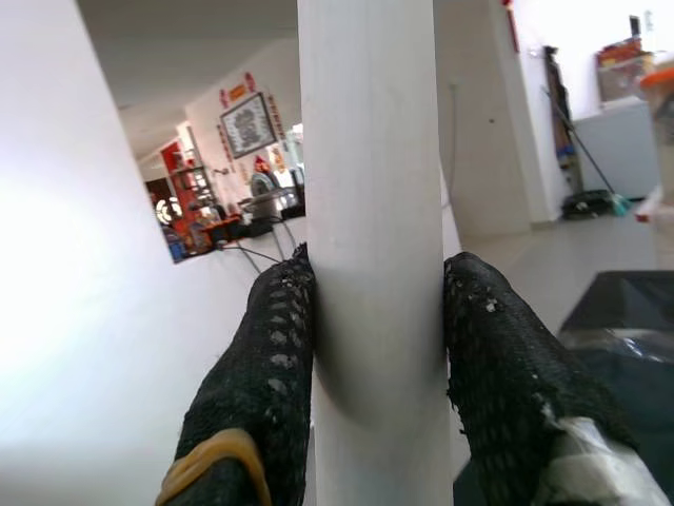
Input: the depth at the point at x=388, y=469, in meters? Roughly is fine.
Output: About 0.08 m from the camera.
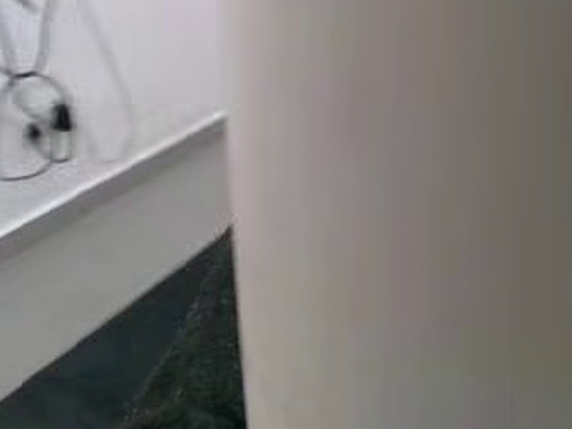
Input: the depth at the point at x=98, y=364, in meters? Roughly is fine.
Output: About 0.42 m from the camera.
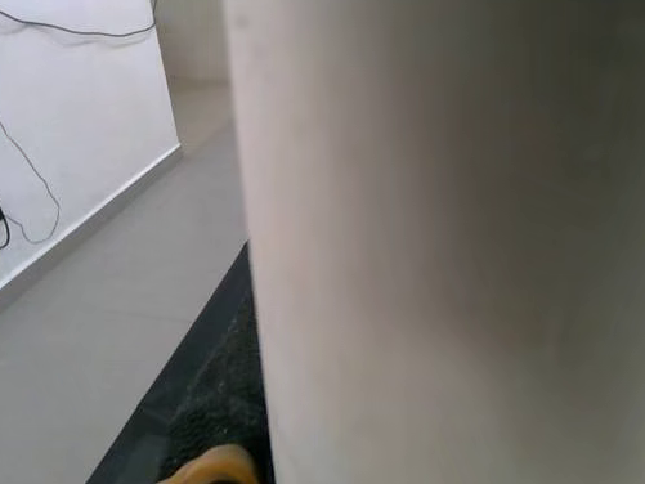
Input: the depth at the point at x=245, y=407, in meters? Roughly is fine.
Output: About 0.07 m from the camera.
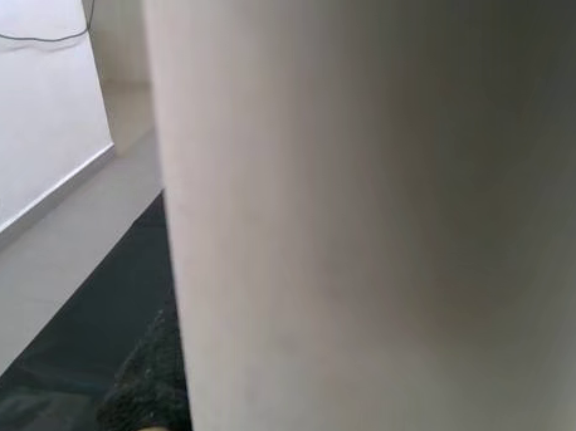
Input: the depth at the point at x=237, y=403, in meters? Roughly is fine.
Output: About 0.07 m from the camera.
